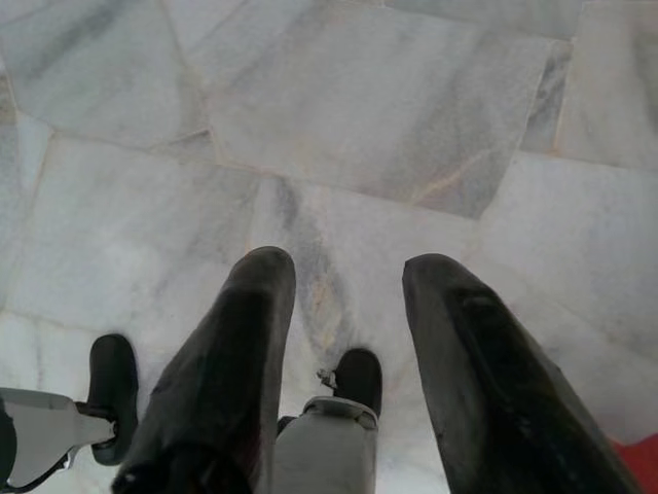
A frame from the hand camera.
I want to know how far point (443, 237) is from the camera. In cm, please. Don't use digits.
sixty-five centimetres
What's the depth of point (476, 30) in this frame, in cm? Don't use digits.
sixty-nine centimetres
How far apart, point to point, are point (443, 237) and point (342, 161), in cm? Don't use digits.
twenty centimetres
